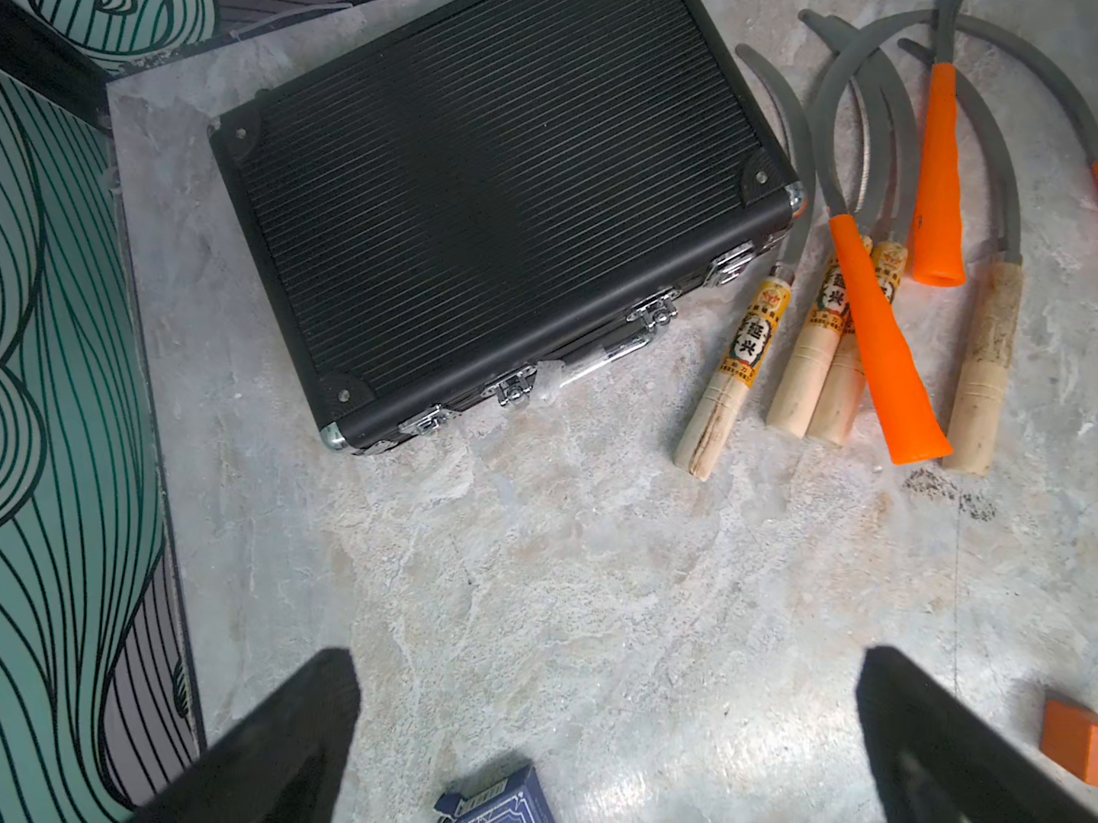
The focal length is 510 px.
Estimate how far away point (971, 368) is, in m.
0.313
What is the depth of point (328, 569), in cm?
32.8
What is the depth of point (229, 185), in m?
0.297
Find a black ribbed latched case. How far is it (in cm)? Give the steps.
Pixel: (509, 173)
Opposite edges: (270, 297), (736, 69)
Apparent span = √((736 - 270)² + (297 - 69)²) = 519 px
True span ≈ 29.1 cm
Distance from the camera = focal length · true span / apparent span = 510 · 29.1 / 519 = 28.6 cm
